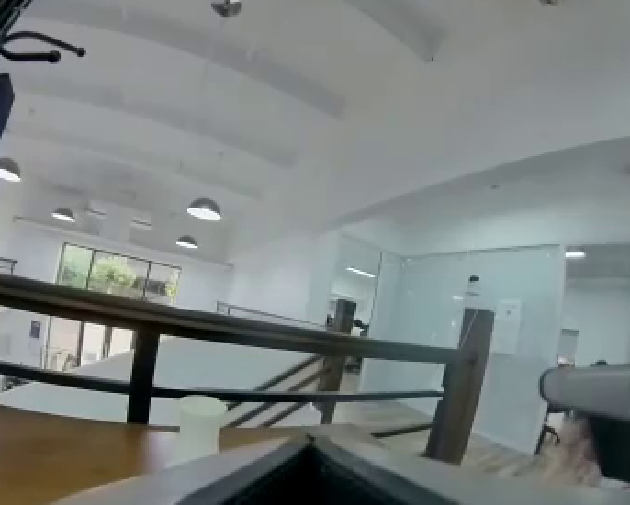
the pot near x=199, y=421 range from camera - 0.26 m
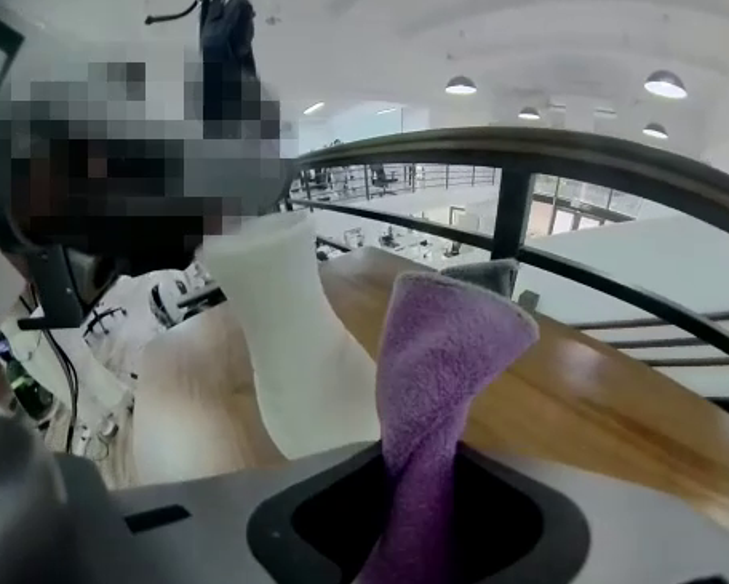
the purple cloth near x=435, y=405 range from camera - 0.08 m
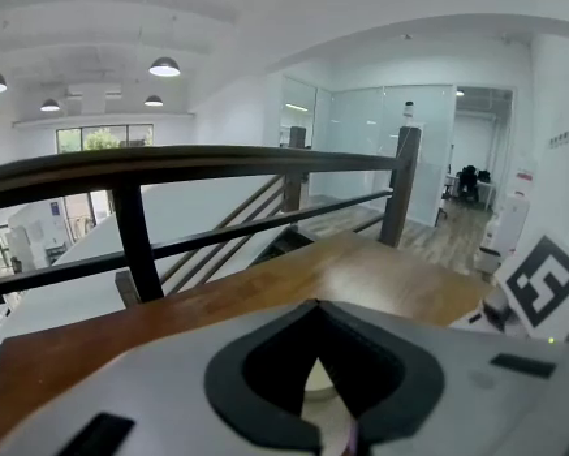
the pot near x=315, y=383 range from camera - 0.24 m
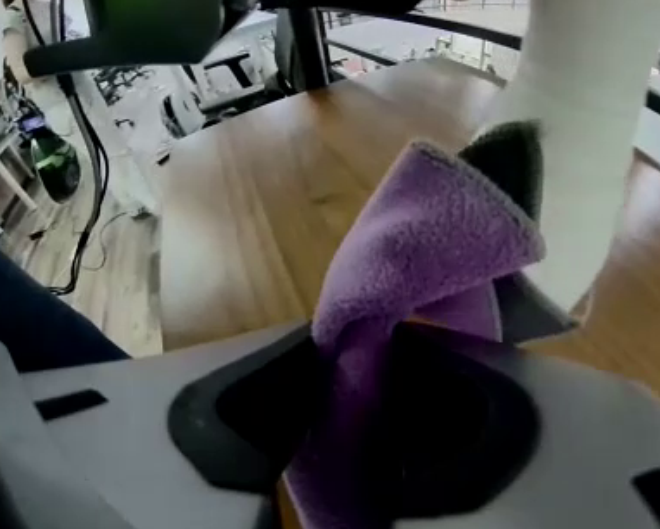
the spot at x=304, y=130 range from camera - 0.34 m
